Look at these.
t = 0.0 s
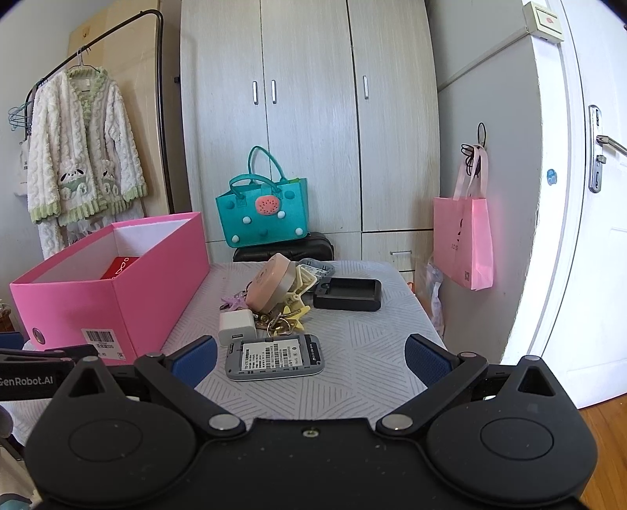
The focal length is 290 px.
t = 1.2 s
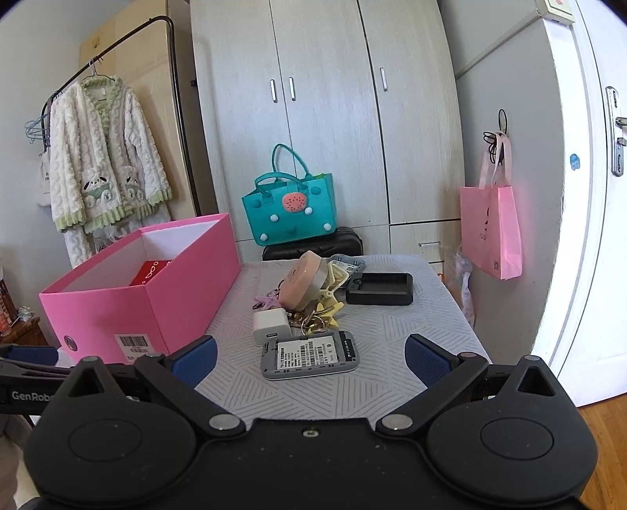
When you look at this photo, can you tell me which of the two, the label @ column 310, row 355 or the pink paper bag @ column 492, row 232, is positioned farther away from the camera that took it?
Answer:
pink paper bag
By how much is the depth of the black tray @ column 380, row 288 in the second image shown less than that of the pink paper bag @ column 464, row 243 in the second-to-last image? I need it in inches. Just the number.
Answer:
14.7
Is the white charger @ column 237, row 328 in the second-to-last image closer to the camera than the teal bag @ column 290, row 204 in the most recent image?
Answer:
Yes
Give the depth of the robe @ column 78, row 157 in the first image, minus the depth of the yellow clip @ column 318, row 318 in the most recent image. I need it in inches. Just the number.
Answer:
18.0
